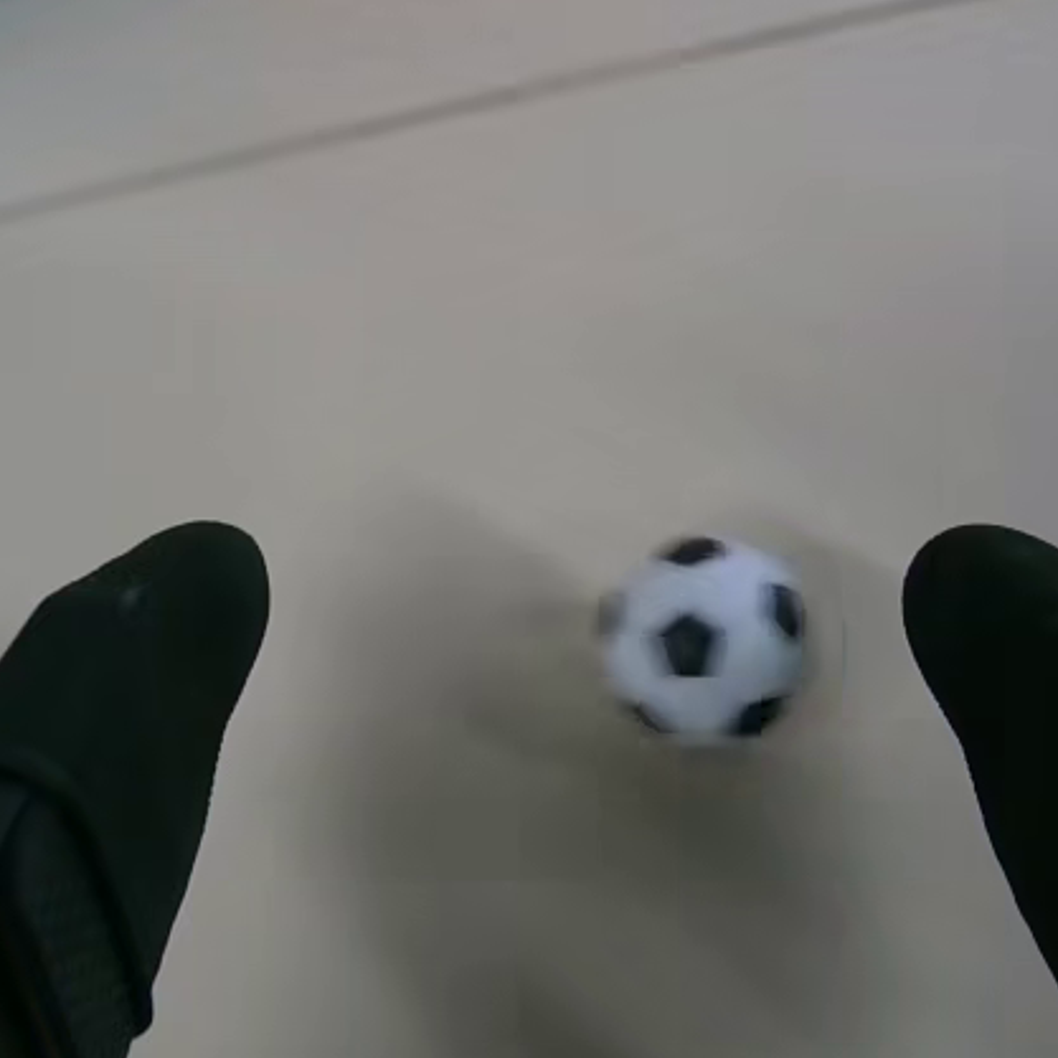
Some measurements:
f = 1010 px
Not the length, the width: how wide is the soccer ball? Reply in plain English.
roughly 0.9 inches
